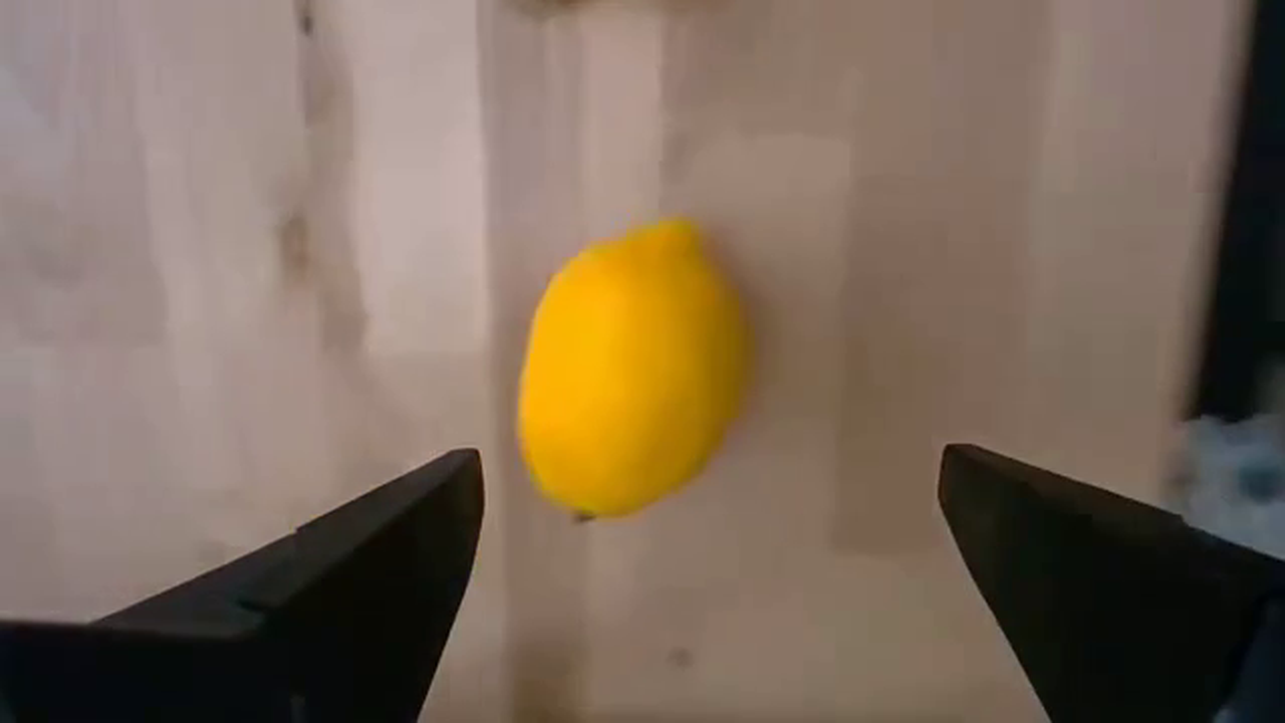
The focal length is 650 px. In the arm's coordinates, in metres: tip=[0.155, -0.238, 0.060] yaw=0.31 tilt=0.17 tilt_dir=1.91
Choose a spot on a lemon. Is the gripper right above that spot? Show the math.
Lemon: at (635, 370)
Where the gripper would land: (696, 432)
Offset right in the image ≈ -0.013 m
Offset up in the image ≈ 0.015 m
Image right, in the arm's axes = (cos(yaw), sin(yaw)) = (cos(0.31), sin(0.31)) = (0.952, 0.305)
Image up, in the arm's axes = (-sin(yaw), cos(yaw)) = (-0.305, 0.952)
Move = offset right × image right + offset up × image up = -0.013 × (0.952, 0.305) + 0.015 × (-0.305, 0.952) = (-0.017, 0.010) m
New position = tip + move = (0.155, -0.238) + (-0.017, 0.010) = (0.138, -0.228) m
Distance to move = √((-0.017)² + 0.010²) = 0.01972 m
Lined up (within 0.02 m)? 0.01972 < 0.02, so yes
